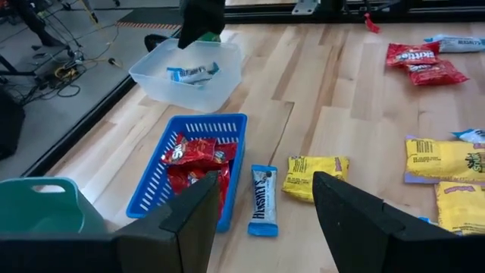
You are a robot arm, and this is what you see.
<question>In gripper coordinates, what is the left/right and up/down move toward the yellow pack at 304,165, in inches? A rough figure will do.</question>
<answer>right: 2 in and down: 3 in</answer>
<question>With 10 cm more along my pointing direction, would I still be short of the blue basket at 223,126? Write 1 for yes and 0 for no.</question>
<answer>1</answer>
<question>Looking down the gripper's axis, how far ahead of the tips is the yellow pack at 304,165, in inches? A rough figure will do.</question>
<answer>7 in</answer>
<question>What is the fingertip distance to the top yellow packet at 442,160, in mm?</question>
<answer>262 mm</answer>
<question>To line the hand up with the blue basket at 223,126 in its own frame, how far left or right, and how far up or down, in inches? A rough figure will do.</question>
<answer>left: 2 in and down: 2 in</answer>
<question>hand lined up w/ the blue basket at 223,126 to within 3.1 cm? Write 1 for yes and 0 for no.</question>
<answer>0</answer>
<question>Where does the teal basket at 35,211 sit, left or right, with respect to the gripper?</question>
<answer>left</answer>
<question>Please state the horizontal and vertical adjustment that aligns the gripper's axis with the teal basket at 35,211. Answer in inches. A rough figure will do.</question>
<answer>left: 11 in and down: 6 in</answer>
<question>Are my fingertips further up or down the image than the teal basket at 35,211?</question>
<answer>up</answer>
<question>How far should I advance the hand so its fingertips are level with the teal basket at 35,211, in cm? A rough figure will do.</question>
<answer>17 cm</answer>
